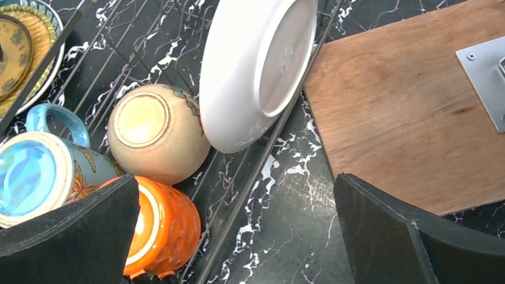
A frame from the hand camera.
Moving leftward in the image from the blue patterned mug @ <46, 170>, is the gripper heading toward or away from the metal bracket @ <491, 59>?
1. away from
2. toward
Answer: 1.
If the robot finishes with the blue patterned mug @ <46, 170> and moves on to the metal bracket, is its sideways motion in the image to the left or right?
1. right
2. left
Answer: 1.
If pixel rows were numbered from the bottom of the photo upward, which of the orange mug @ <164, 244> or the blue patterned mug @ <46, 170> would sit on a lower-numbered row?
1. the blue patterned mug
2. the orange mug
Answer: 2.
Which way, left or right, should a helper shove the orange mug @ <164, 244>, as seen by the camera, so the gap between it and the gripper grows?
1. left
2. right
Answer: 1.
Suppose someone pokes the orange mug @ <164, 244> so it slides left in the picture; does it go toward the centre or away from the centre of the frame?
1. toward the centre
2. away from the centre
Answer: 2.
